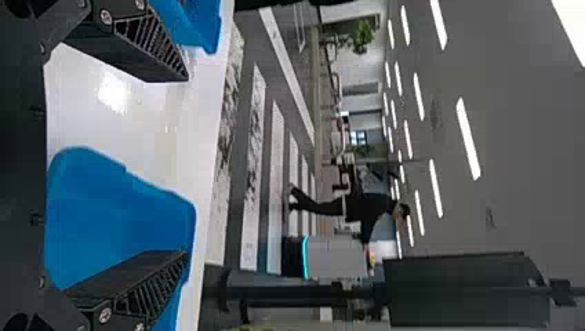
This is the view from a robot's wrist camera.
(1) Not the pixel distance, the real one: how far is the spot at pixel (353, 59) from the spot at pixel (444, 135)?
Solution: Measured in 3D, the distance from the spot at pixel (353, 59) to the spot at pixel (444, 135) is 4.07 meters.
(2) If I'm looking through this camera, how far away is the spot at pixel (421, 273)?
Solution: The camera depth at the spot at pixel (421, 273) is 1.52 meters.
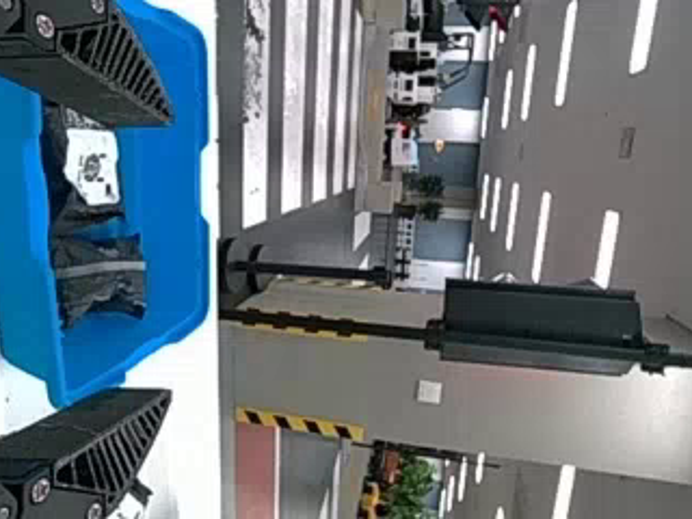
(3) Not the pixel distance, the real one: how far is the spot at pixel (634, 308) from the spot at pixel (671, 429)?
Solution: Measured in 3D, the distance from the spot at pixel (634, 308) to the spot at pixel (671, 429) is 1.17 meters.
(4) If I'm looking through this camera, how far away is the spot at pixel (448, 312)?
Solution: The camera depth at the spot at pixel (448, 312) is 1.81 meters.
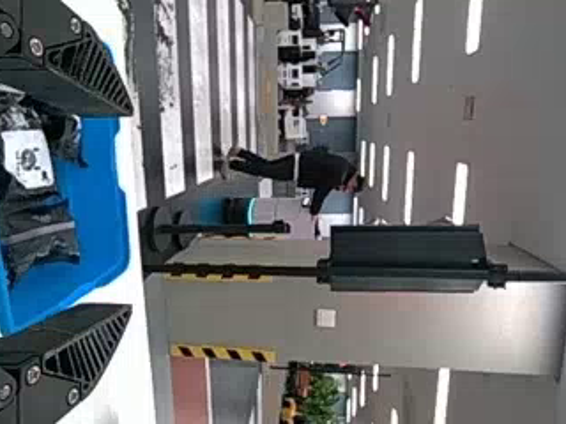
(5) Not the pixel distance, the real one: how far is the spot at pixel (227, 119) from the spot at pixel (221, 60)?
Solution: Measured in 3D, the distance from the spot at pixel (227, 119) to the spot at pixel (221, 60) is 0.66 meters.
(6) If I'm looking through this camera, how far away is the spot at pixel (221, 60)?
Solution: The camera depth at the spot at pixel (221, 60) is 4.19 meters.
